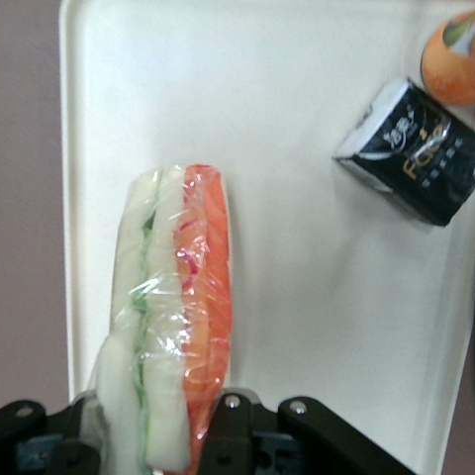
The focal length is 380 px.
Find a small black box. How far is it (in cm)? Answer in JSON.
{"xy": [416, 149], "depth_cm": 20.3}
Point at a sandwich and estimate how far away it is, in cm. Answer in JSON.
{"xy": [171, 317], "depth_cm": 11.6}
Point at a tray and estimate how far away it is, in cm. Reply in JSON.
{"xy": [313, 287], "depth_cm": 24.9}
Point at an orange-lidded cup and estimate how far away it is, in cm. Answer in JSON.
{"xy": [471, 52], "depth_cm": 19.2}
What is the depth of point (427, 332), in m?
0.26
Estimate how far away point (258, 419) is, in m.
0.10
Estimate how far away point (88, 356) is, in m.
0.26
